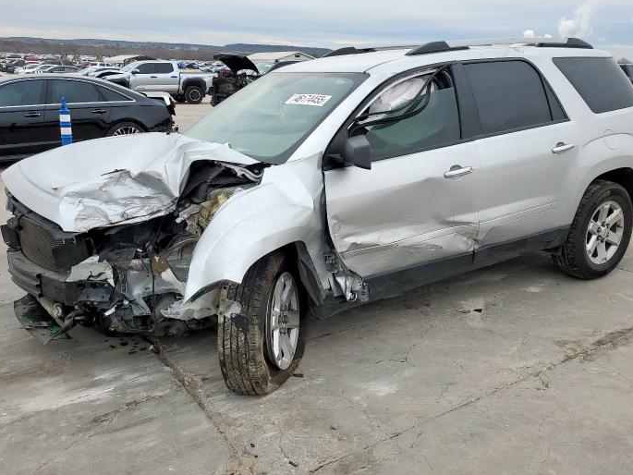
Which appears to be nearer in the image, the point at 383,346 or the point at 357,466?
the point at 357,466

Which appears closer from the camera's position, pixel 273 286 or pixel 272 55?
pixel 273 286

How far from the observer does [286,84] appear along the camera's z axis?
437cm

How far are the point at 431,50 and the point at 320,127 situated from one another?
113cm

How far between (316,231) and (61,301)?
54.4 inches

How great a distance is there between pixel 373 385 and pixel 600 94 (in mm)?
3055

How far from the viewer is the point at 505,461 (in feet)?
9.21

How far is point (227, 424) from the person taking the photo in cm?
313

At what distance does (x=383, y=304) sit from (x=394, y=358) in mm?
872

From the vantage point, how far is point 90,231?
326 cm

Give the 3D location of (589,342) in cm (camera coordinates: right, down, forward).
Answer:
(173, 67, 396)

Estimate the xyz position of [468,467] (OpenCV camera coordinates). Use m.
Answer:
(0.67, 1.01, 2.78)

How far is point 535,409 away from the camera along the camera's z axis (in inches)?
126

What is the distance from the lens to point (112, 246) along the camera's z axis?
3.33 m

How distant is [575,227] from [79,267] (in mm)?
3536

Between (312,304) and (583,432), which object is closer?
(583,432)

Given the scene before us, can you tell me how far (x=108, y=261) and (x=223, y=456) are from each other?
3.75ft

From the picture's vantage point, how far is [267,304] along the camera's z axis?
3.24 meters

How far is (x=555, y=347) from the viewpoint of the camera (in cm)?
389

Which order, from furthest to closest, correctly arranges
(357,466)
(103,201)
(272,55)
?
1. (272,55)
2. (103,201)
3. (357,466)

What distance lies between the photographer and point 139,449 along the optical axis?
296 centimetres

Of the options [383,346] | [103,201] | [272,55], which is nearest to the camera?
[103,201]

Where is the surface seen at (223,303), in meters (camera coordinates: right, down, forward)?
(-0.47, 0.33, 3.16)
